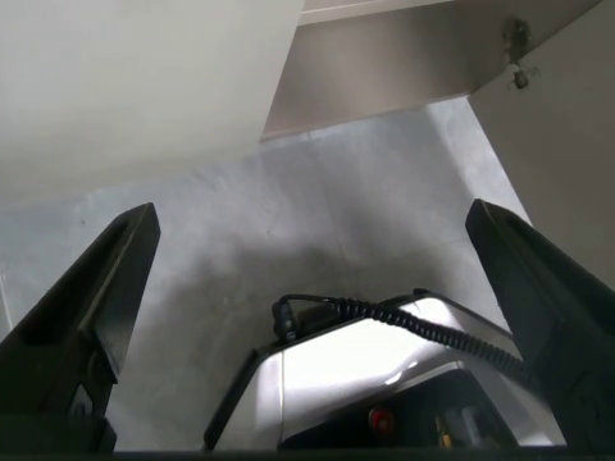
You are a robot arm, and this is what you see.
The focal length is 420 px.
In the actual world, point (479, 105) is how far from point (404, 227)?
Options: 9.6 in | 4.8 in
9.6 in
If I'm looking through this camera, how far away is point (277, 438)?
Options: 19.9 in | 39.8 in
19.9 in
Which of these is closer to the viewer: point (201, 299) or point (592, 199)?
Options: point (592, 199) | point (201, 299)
point (592, 199)
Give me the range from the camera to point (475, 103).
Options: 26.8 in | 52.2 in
26.8 in
